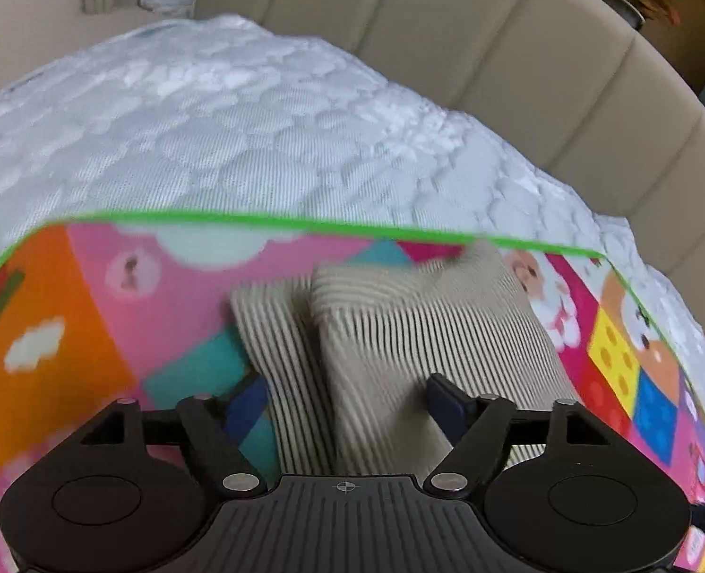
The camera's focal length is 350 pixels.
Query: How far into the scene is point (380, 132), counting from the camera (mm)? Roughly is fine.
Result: 355 millimetres
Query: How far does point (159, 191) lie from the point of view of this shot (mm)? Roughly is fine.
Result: 204 millimetres
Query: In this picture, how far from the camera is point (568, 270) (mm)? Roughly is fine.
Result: 330 millimetres
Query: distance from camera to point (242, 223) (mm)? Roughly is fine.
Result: 205 millimetres
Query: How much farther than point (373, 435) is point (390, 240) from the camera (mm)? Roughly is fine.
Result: 132 millimetres
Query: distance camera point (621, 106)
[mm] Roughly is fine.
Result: 382 millimetres
